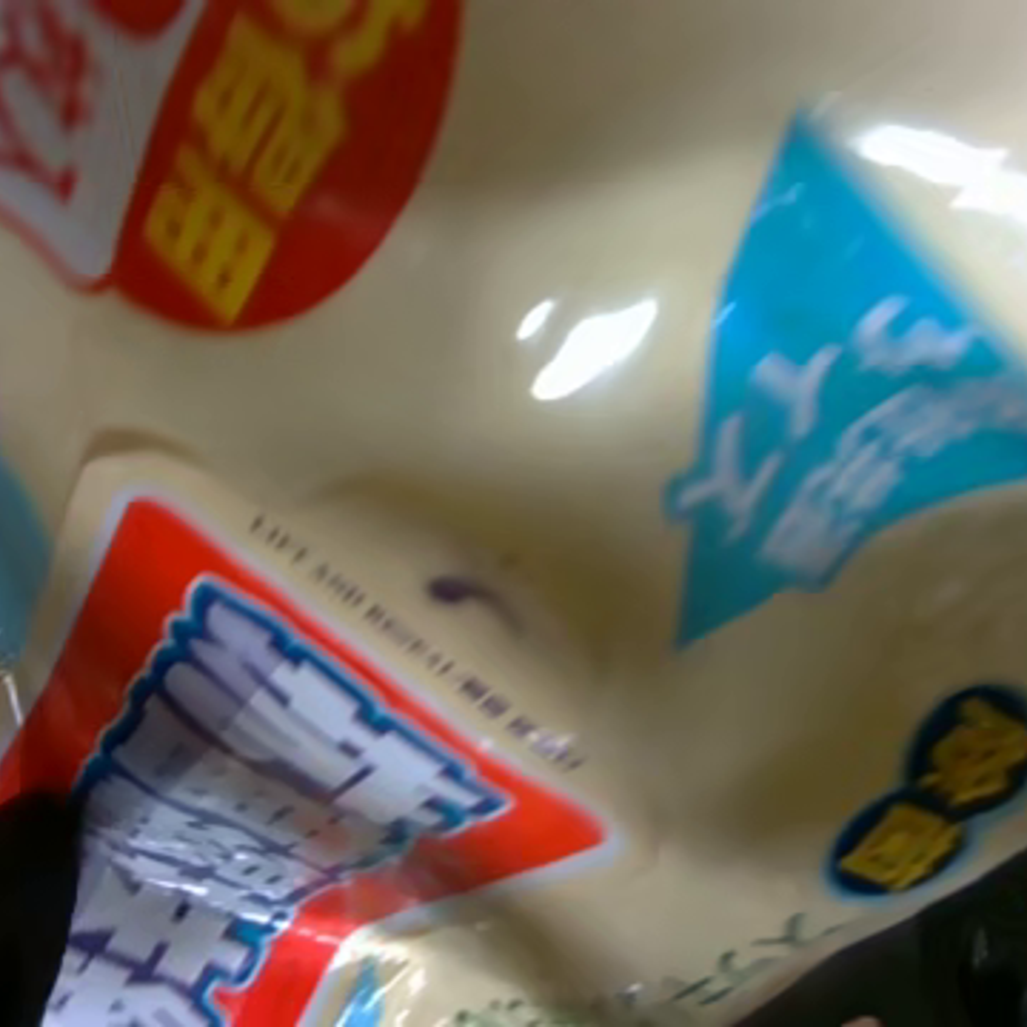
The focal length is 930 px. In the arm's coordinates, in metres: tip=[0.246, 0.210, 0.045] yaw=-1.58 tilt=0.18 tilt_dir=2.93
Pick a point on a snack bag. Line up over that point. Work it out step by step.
Snack bag: pixel (580, 557)
Where the gripper would land: (470, 843)
Offset right in the picture ≈ 0.009 m
Offset up in the picture ≈ 0.036 m
Picture right, in the arm's axes = (cos(yaw), sin(yaw)) = (cos(-1.58), sin(-1.58)) = (-0.009, -1.000)
Picture up, in the arm's axes = (-sin(yaw), cos(yaw)) = (1.000, -0.009)
Move = offset right × picture right + offset up × picture up = 0.009 × (-0.009, -1.000) + 0.036 × (1.000, -0.009) = (0.036, -0.009) m
Target = tip + move = (0.246, 0.210) + (0.036, -0.009) = (0.282, 0.201) m
Distance to move = √(0.036² + (-0.009)²) = 0.037 m
Lined up to begin with (within 0.02 m)? 0.037 ≥ 0.02, so no
